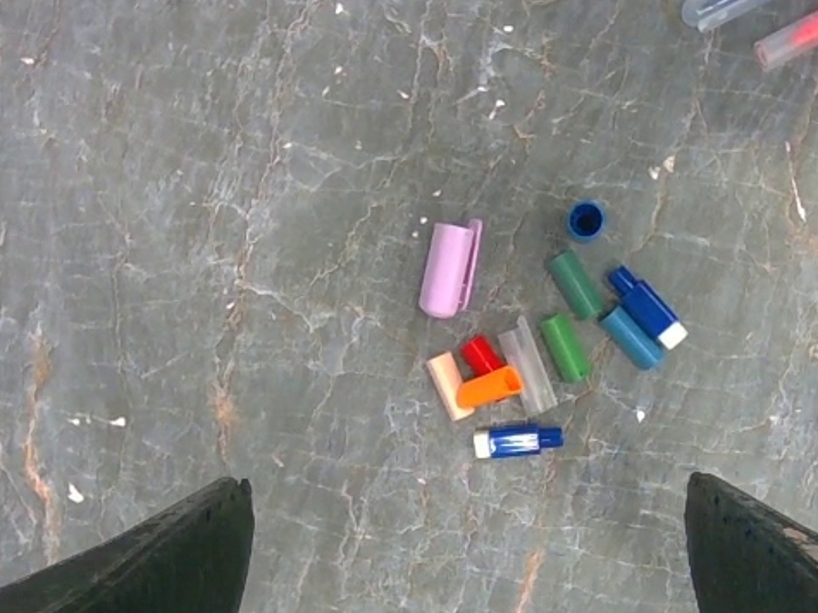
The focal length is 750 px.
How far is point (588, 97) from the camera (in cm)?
32.1
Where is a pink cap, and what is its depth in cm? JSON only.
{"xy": [455, 240], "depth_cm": 31.8}
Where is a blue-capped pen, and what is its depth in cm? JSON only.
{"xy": [507, 441], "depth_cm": 33.6}
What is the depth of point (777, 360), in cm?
32.6
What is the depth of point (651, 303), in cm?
32.0
